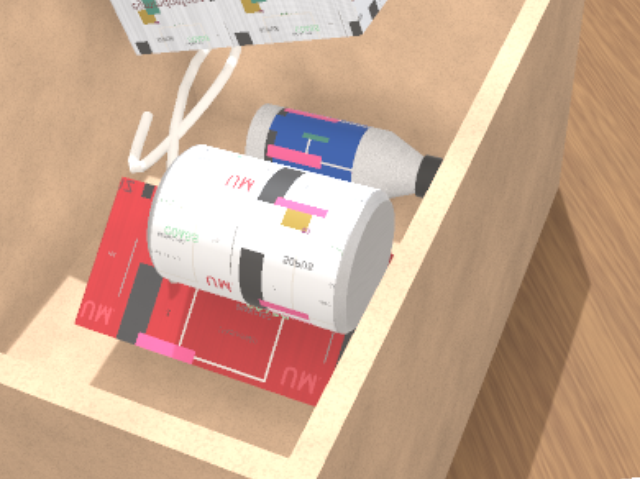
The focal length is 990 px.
Tell me the distance between the camera and the can near (271,235). Use a full sentence.
From the look of it, the can near (271,235) is 18.6 in from the camera.
Tell me the distance between the camera and the spot at (269,125). Use a full sentence.
From the look of it, the spot at (269,125) is 27.5 in from the camera.
Tell me the distance between the camera and the bottle near (340,151). Use a full sentence.
From the look of it, the bottle near (340,151) is 26.8 in from the camera.
